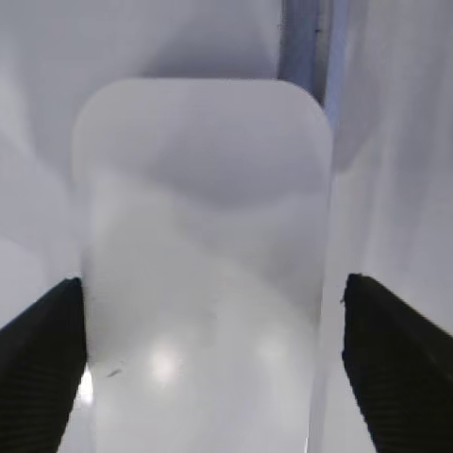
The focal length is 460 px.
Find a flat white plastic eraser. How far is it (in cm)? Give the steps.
Pixel: (203, 274)
Edges: (84, 265), (323, 265)
Size in pixels = 323 - 84 = 239 px
Physical size ~ 5.9 cm
Depth = focal length * physical size / size in pixels = 460 * 5.9 / 239 = 11.4 cm
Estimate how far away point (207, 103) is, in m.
0.107
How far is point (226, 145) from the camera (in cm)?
10.8
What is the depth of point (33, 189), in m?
0.142
